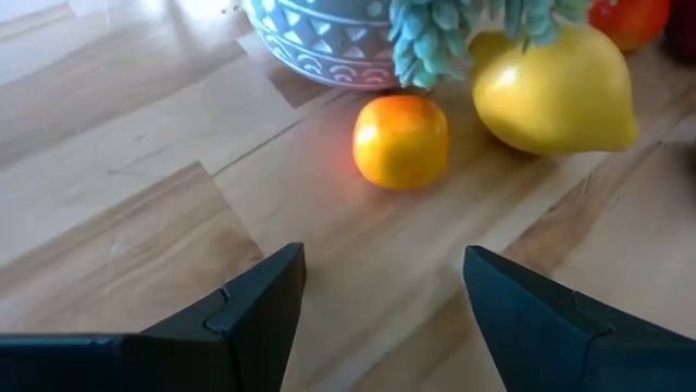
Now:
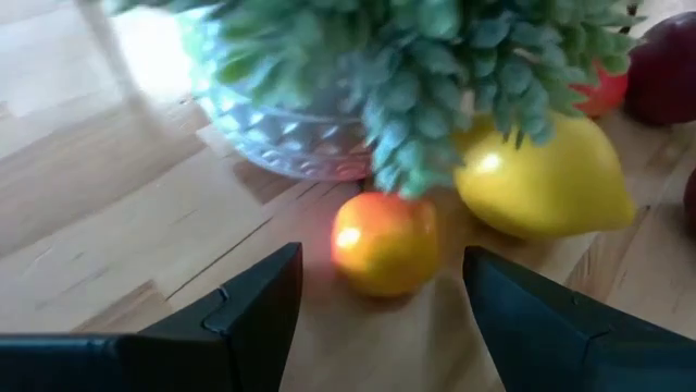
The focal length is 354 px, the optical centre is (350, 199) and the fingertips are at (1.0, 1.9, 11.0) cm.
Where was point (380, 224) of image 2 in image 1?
[395, 121]
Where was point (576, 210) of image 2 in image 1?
[582, 127]
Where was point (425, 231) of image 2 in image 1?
[436, 132]
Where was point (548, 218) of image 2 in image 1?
[554, 132]
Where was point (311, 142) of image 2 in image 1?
[341, 44]
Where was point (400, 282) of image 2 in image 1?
[411, 175]
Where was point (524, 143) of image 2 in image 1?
[530, 47]
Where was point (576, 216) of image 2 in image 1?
[581, 132]
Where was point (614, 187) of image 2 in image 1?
[621, 108]
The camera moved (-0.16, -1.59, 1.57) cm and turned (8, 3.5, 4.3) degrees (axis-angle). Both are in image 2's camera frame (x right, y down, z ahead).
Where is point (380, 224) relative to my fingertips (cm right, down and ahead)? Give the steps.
Same point in image 1: (395, 121)
Lens distortion: small
With the camera's turn undone = (395, 121) rotated by (-8, -3.5, -4.3) degrees = (368, 170)
Parallax in y = 170 − 224 = -54 px
Pixels from centre = 170 − 199 = -29 px
Depth = (focal length × move down − pixels from centre × move ahead) / parallax = (354 × (-1.59) − (-29) × 1.57) / (-54) = (-562.86 − (-45.53)) / (-54) = -517.33 / (-54) = 9.6 cm
Right of the camera = (x − centre x) × depth / focal length = (380 − 350) × 9.6 / 354 = 0.8 cm
Down from the camera = (y − centre y) × depth / focal length = (224 − 199) × 9.6 / 354 = 0.7 cm
From the fingertips = (right, down, depth) − fingertips = (0.8, 0.7, 9.6) − (1.0, 1.9, 11.0) = (-0.2, -1.2, -1.4) cm
Would the fingertips close on that exact spot? maybe
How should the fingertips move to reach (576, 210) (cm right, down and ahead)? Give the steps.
Same point in image 1: (582, 127)
Lens distortion: small
With the camera's turn undone = (582, 127) rotated by (-8, -3.5, -4.3) degrees = (544, 164)
Parallax in y = 164 − 210 = -46 px
Pixels from centre = 164 − 199 = -35 px
Depth = (focal length × move down − pixels from centre × move ahead) / parallax = (354 × (-1.59) − (-35) × 1.57) / (-46) = (-562.86 − (-54.95)) / (-46) = -507.91 / (-46) = 11.0 cm
Right of the camera = (x − centre x) × depth / focal length = (576 − 350) × 11.0 / 354 = 7.0 cm
Down from the camera = (y − centre y) × depth / focal length = (210 − 199) × 11.0 / 354 = 0.3 cm
From the fingertips = (right, down, depth) − fingertips = (7.0, 0.3, 11.0) − (1.0, 1.9, 11.0) = (6.0, -1.6, 0.0) cm
Would the fingertips close on that exact spot? no
